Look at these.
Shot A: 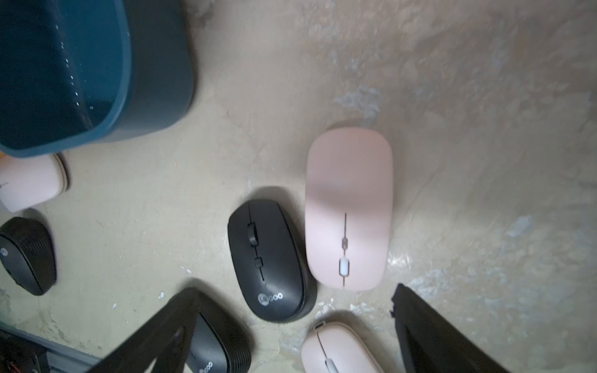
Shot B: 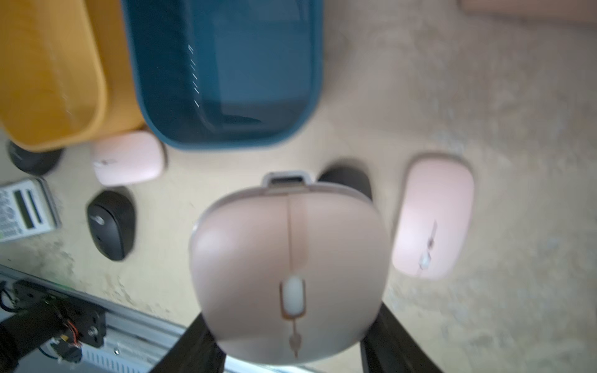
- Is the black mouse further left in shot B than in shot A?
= yes
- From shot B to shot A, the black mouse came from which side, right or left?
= left
